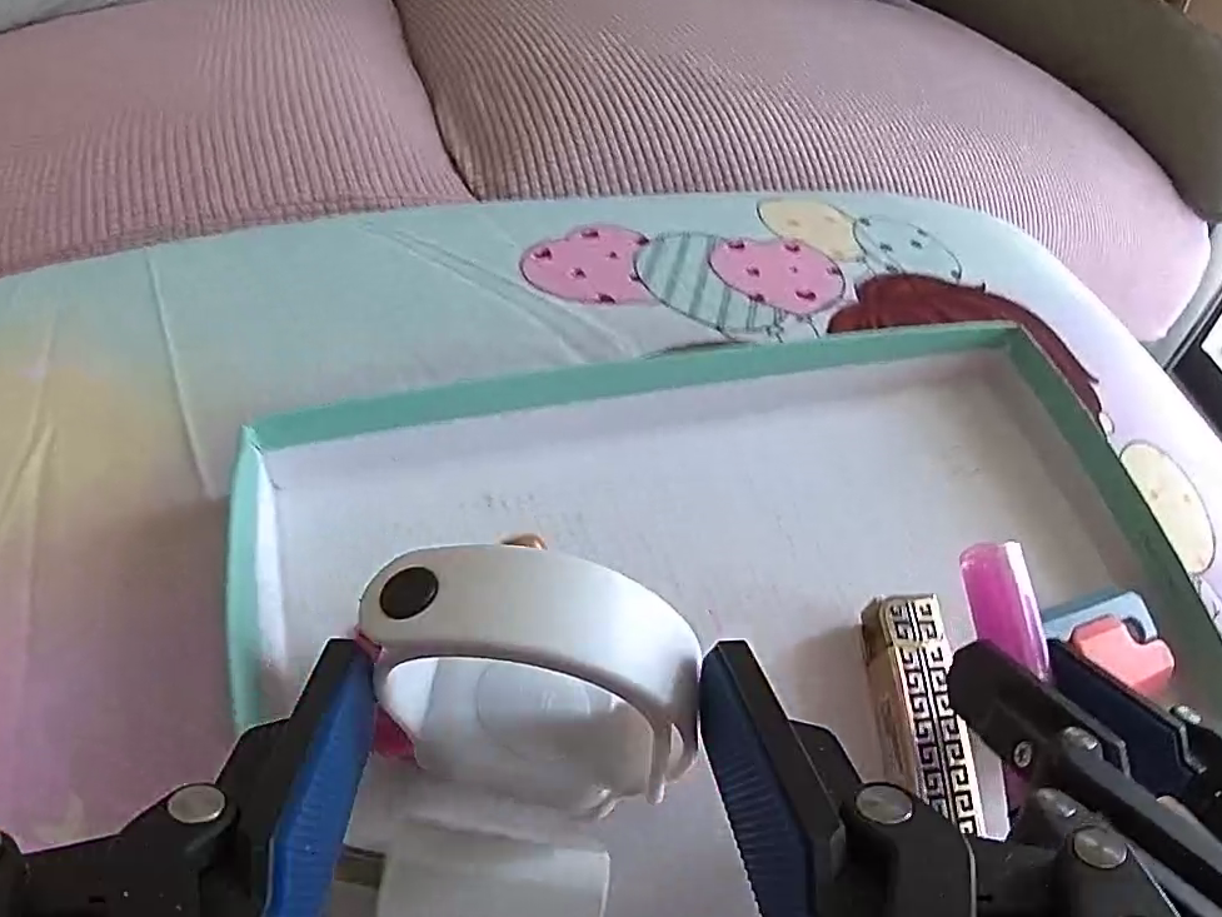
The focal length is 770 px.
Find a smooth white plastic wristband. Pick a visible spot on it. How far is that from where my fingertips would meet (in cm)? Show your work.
Where the fingertips would meet: pixel (529, 664), depth ~ 13.1 cm
Smooth white plastic wristband: pixel (544, 616), depth ~ 10.8 cm
Ahead = object depth - fingertip depth = 10.8 - 13.1 = -2.3 cm
Right of the fingertips ~ 0.2 cm
Down from the fingertips ~ -1.3 cm
Total distance = sqrt(ahead**2 + right**2 + down**2) = sqrt((-2.3)**2 + 0.2**2 + (-1.3)**2) = 2.6 cm
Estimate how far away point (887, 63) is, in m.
0.543
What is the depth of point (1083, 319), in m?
0.326
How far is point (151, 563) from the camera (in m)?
0.211
